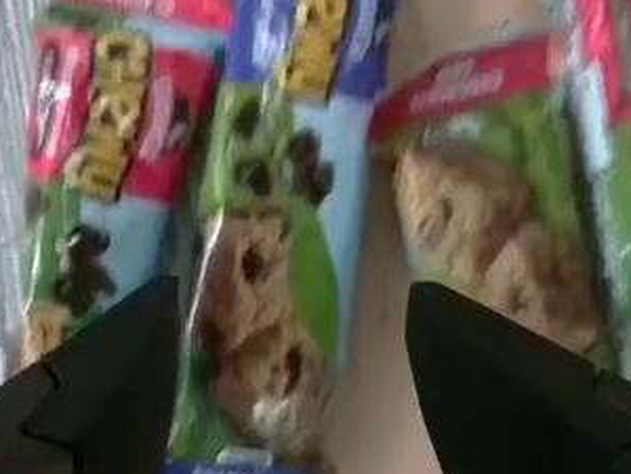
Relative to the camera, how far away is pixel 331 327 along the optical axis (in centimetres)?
13.3

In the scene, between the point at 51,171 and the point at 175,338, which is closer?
the point at 175,338

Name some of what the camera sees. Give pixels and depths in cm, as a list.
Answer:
- red-wrapped bar (102, 159): 12.7 cm
- blue-wrapped bar (282, 192): 12.7 cm

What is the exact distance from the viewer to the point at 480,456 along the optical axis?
0.087 m

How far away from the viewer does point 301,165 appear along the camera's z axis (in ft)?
0.418

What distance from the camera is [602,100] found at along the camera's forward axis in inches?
4.98

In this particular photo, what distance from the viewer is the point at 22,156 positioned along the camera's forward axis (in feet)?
0.465

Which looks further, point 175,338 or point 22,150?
point 22,150

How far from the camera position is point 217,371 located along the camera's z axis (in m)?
0.128

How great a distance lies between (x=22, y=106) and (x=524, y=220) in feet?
0.345

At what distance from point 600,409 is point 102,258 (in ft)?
0.297

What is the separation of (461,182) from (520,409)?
0.186 feet

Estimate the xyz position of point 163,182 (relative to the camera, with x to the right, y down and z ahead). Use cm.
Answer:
(-3.0, -1.1, 13.1)

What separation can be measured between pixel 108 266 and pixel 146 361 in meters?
0.054

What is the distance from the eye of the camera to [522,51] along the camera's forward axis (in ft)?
0.428

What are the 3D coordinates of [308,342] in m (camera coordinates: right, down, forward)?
(-0.002, 0.020, 0.131)

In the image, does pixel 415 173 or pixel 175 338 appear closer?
pixel 175 338

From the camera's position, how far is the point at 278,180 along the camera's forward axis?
0.416 feet
